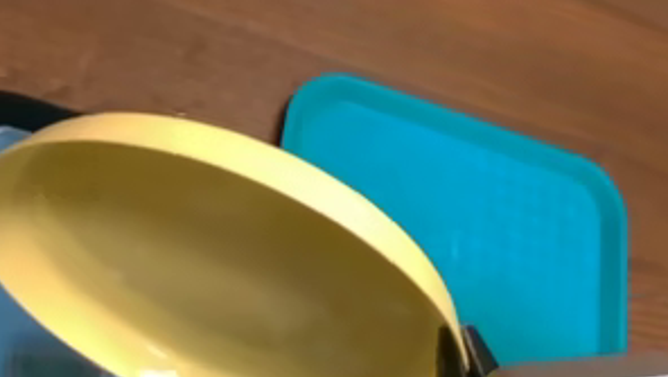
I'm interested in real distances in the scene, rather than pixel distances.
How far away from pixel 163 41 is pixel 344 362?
0.33m

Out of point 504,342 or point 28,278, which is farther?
point 504,342

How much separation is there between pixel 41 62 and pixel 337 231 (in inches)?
13.38

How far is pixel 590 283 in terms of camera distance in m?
0.59

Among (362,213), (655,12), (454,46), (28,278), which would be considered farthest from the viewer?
(655,12)

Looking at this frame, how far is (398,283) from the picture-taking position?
0.24 metres

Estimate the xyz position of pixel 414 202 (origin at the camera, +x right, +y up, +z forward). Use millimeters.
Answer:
(61, -11, 560)

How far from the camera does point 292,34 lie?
1.906 feet

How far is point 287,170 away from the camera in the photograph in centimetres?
20.4

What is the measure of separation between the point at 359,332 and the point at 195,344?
7.5 centimetres

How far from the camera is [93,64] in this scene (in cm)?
51.2

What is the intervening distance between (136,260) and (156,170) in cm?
5.6

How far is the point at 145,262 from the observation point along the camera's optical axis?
0.28m

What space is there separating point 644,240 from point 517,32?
0.700 feet

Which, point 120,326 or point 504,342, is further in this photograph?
point 504,342

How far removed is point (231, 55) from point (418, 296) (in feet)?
1.17

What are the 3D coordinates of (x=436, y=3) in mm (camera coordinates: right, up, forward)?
(88, 156, 648)

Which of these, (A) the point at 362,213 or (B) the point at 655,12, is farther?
(B) the point at 655,12

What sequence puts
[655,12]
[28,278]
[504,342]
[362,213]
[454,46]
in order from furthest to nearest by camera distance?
[655,12] → [454,46] → [504,342] → [28,278] → [362,213]

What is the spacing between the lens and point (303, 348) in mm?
296

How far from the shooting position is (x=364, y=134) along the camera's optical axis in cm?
56.6

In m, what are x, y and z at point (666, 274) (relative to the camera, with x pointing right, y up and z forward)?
(0.287, -0.075, 0.631)

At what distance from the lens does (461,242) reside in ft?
1.84
